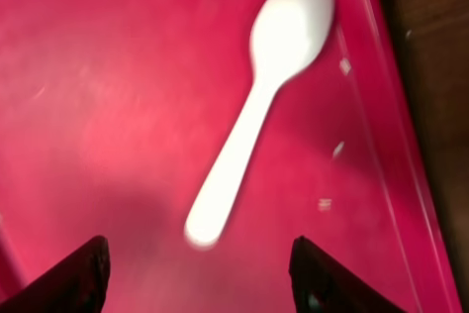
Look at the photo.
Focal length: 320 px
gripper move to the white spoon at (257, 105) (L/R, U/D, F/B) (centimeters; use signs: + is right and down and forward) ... (3, -1, 9)
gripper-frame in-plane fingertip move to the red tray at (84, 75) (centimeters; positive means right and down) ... (-7, -2)
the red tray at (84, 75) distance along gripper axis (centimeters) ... 12
